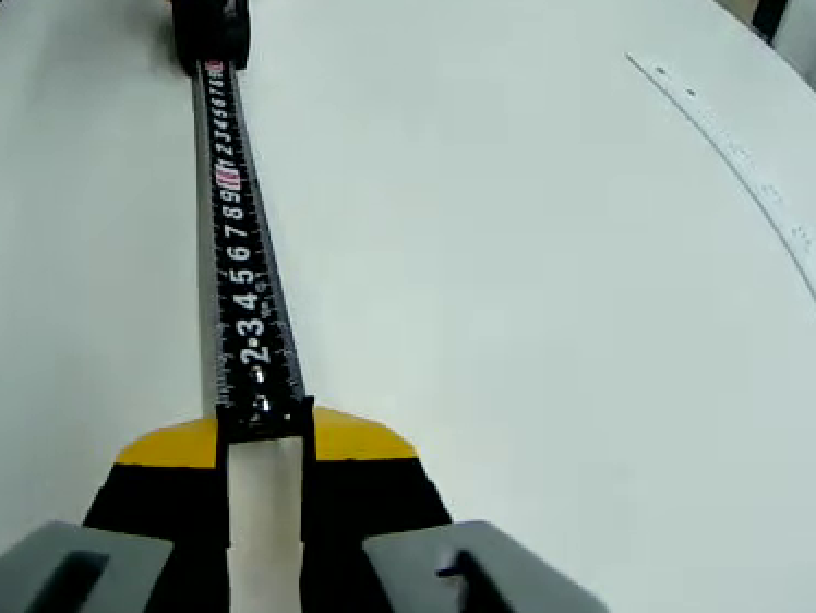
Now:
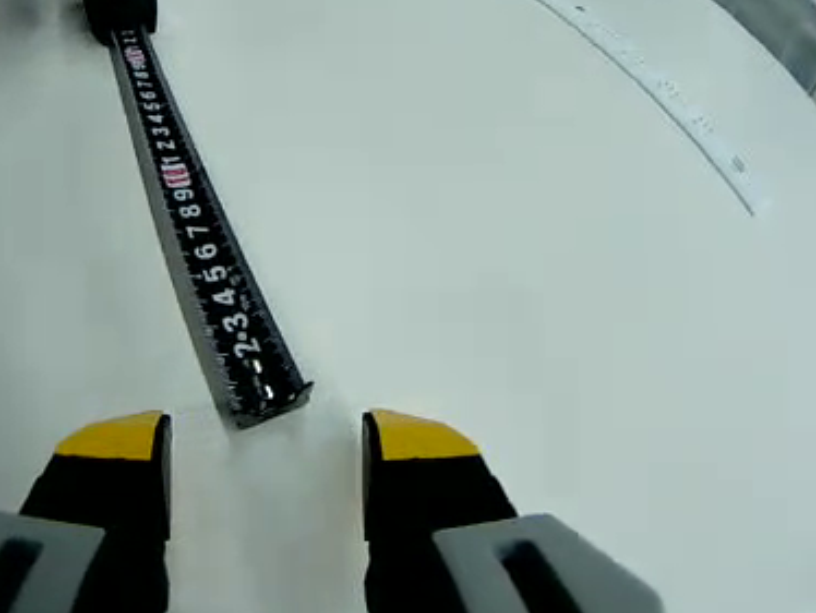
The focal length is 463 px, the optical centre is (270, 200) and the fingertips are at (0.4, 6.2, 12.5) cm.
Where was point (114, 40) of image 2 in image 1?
[198, 69]
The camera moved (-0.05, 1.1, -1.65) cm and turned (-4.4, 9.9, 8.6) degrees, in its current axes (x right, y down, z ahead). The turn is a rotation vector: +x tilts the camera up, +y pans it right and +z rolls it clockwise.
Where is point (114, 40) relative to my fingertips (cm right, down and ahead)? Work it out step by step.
Same point in image 1: (198, 69)
Lens distortion: too large to triangulate
Depth by eye ≈ 25.2 cm
Right of the camera ≈ -9.3 cm
Down from the camera ≈ -9.5 cm
Offset = (right, down, depth) - fingertips = (-9.3, -9.5, 25.2) - (0.4, 6.2, 12.5) = (-9.7, -15.7, 12.7) cm
Between the fingers? no
